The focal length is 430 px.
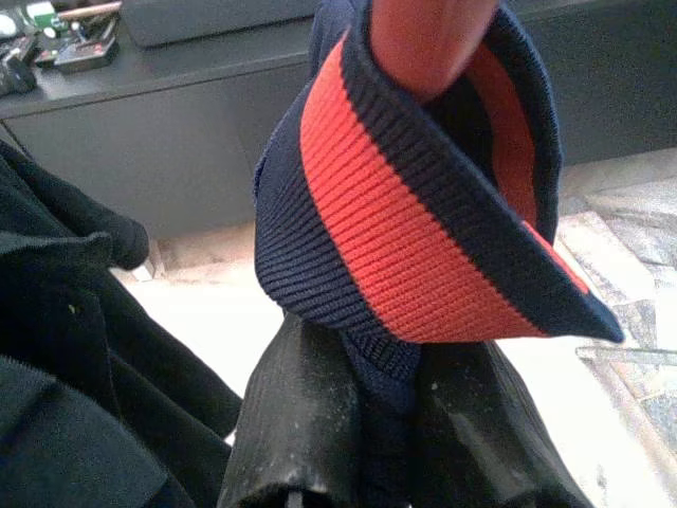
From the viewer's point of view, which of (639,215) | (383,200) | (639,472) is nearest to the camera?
(383,200)

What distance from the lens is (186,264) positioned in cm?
111.5

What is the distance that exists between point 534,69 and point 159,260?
1.169 metres

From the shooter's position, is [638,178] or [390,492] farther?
[638,178]

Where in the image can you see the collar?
(423, 200)

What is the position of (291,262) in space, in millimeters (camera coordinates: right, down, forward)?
(-7, 1, 62)

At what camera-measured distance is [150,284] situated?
1.082m

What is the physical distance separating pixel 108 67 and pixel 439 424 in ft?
2.692

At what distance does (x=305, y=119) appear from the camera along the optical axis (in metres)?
0.059

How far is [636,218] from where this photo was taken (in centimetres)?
101.2

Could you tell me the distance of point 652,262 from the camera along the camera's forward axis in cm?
93.0

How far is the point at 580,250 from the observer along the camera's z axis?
97.9 cm

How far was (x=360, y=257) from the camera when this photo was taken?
5.5 cm

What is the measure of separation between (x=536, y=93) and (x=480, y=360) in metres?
0.043

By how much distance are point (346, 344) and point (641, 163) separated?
136.7 centimetres

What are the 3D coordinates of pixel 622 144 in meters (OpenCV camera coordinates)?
(0.569, -0.225, 0.849)

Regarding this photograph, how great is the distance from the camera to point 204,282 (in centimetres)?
106.3

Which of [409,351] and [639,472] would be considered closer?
[409,351]
